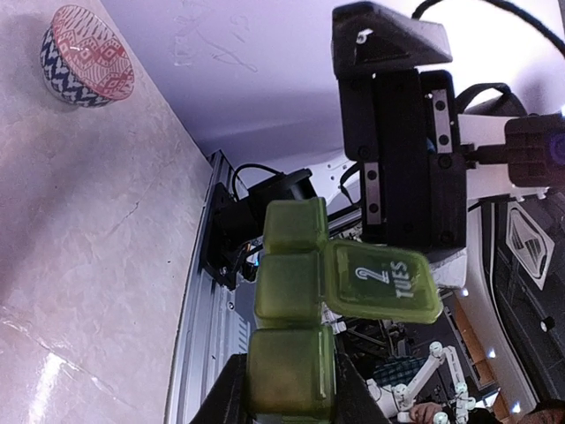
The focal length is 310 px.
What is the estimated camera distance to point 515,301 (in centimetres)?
369.8

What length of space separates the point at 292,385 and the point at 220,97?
0.57 metres

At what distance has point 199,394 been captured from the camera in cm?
25.8

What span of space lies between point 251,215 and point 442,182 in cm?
31.1

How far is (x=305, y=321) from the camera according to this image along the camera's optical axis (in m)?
0.09

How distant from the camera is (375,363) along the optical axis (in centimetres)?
268.6

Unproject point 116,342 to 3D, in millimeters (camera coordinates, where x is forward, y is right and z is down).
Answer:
(204, -130, 101)

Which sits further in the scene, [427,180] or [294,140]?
[294,140]

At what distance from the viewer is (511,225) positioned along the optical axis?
3381mm

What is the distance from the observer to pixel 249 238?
45.2cm

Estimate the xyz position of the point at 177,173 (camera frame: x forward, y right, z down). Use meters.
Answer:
(0.420, -0.149, -0.055)

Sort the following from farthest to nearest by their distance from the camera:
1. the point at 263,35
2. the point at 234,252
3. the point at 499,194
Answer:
1. the point at 263,35
2. the point at 234,252
3. the point at 499,194

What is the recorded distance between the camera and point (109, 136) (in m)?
0.30

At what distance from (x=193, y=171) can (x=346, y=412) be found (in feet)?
1.49

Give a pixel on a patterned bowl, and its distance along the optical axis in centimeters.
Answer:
[86, 55], 26.3 centimeters

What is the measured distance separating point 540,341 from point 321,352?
5.03 meters

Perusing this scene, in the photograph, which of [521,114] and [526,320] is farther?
[526,320]

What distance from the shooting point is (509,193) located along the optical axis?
0.15 metres
